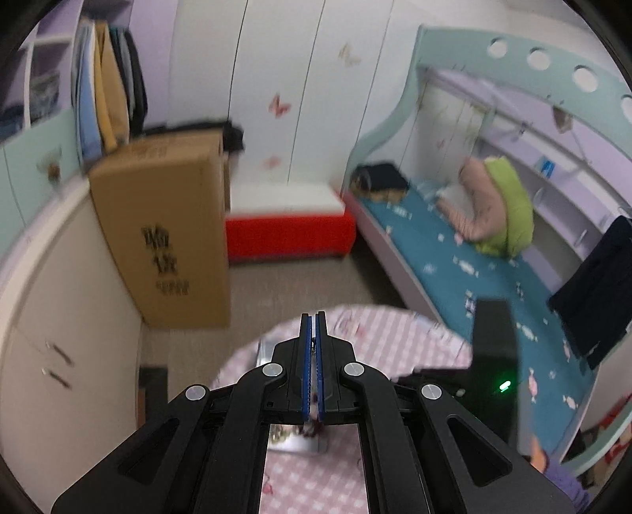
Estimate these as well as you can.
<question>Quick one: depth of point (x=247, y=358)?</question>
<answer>0.345 m</answer>
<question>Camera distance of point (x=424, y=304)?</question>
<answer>0.951 m</answer>
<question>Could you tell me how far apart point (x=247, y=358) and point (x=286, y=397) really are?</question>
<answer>0.305 m</answer>
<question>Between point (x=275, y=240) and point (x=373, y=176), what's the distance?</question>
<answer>0.685 m</answer>
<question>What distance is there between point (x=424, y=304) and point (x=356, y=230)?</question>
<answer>0.759 m</answer>
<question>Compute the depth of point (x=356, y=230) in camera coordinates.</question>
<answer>1.576 m</answer>
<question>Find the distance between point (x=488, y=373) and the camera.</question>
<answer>0.087 m</answer>
